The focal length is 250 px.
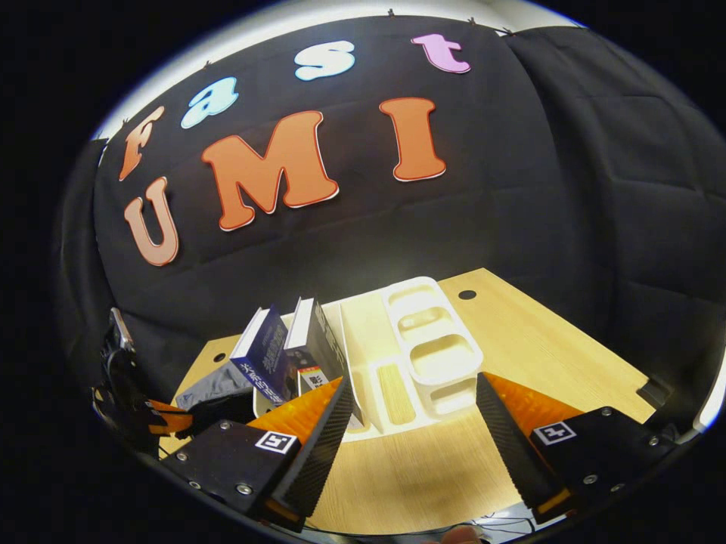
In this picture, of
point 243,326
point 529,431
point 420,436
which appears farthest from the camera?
point 243,326

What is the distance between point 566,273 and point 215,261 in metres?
1.32

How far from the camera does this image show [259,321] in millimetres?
356

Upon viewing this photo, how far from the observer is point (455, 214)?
679mm

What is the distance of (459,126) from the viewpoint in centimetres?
54.4

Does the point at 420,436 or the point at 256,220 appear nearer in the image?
the point at 420,436

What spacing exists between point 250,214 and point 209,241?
17.6 centimetres

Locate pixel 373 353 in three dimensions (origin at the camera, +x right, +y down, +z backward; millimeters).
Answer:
(20, 203, -506)

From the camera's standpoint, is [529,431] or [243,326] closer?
[529,431]

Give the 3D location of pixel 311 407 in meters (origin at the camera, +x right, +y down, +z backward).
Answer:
(-0.030, 0.077, -0.103)

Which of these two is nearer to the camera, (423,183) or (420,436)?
(420,436)

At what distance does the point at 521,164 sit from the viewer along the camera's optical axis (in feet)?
1.97

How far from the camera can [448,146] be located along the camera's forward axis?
57.3 cm

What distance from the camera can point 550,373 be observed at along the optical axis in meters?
0.30

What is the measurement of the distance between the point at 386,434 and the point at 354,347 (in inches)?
8.54

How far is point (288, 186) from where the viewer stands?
59.0 cm

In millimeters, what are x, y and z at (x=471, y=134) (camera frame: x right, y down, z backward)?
(299, -474, -556)

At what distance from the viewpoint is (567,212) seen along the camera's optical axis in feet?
2.10

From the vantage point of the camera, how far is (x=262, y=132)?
1.657 feet

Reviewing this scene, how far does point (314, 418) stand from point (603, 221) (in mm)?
936

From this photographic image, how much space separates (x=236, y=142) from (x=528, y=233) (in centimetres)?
101.2

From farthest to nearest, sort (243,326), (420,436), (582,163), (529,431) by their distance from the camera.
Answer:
(243,326), (582,163), (420,436), (529,431)

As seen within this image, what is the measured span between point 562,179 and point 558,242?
300mm
